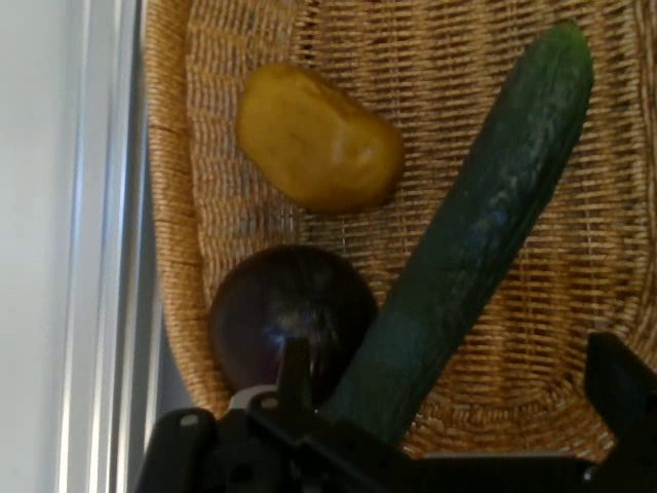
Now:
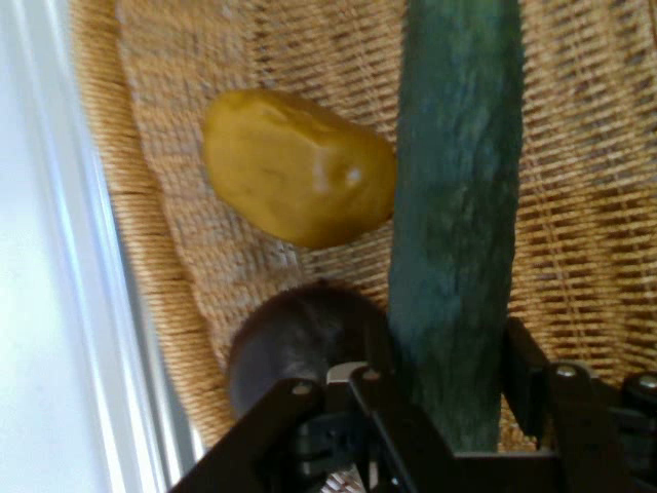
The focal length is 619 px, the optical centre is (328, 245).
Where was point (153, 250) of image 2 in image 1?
[173, 184]
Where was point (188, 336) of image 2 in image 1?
[185, 267]
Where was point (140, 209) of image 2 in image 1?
[170, 145]
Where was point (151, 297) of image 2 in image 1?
[161, 224]
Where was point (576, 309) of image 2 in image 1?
[530, 314]
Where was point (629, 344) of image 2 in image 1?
[570, 352]
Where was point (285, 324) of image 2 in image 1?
[279, 269]
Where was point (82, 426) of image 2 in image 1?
[48, 353]
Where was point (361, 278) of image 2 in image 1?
[349, 253]
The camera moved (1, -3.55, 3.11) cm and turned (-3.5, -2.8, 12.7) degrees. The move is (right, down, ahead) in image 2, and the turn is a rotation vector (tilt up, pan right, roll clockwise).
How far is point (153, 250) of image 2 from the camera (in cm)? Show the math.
Match in image 1: (173, 184)
Lens distortion: small
With the camera's turn undone = (173, 184) rotated by (3.5, 2.8, -12.7) degrees = (190, 179)
Parallax in y = 179 - 250 = -71 px
Pixels from centre = 179 - 245 = -66 px
Depth = (focal length * move down - pixels from centre * move ahead) / parallax = (619 * (-3.55) - (-66) * 3.11) / (-71) = (-2197.45 - (-205.26)) / (-71) = -1992.19 / (-71) = 28.1 cm
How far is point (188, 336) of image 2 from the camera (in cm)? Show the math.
Match in image 1: (185, 267)
Lens distortion: small
With the camera's turn undone = (185, 267) rotated by (3.5, 2.8, -12.7) degrees = (221, 257)
Parallax in y = 257 - 336 = -79 px
Pixels from centre = 257 - 245 = 12 px
Depth = (focal length * move down - pixels from centre * move ahead) / parallax = (619 * (-3.55) - 12 * 3.11) / (-79) = (-2197.45 - 37.32) / (-79) = -2234.77 / (-79) = 28.3 cm
